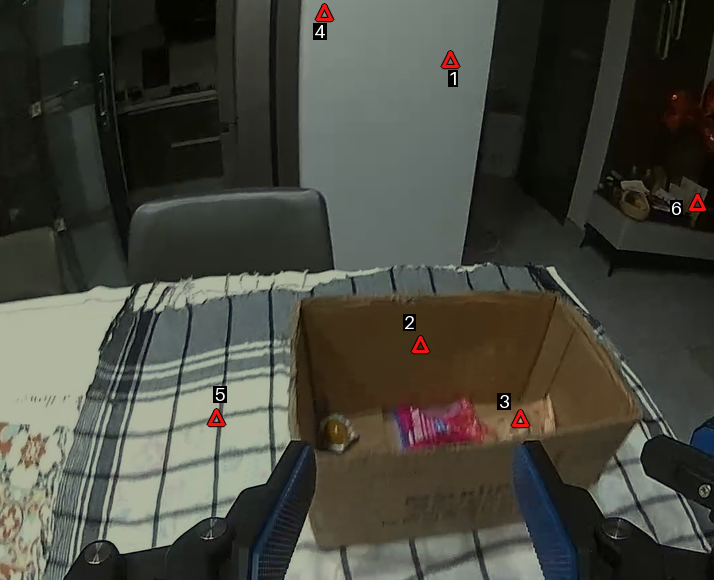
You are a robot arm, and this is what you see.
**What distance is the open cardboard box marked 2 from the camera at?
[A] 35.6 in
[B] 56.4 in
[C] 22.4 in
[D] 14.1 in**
D

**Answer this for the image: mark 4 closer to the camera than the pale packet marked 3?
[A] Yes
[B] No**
B

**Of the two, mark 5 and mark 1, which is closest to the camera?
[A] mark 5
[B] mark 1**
A

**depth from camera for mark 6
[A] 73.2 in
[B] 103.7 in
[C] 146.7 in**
A

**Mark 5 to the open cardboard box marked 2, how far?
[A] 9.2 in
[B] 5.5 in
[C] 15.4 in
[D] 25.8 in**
A

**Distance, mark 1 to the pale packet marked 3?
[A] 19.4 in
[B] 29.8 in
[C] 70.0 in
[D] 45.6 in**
D

